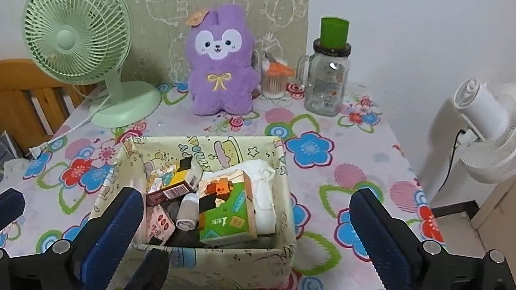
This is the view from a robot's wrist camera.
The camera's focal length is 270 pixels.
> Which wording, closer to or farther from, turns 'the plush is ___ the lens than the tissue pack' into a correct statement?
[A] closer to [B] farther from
B
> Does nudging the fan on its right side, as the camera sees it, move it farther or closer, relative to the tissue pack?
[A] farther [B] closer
A
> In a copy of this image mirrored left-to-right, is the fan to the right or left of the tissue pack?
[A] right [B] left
A
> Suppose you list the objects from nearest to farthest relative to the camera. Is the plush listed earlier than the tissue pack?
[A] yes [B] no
B
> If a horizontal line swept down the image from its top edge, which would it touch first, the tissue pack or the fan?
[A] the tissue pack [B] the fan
B
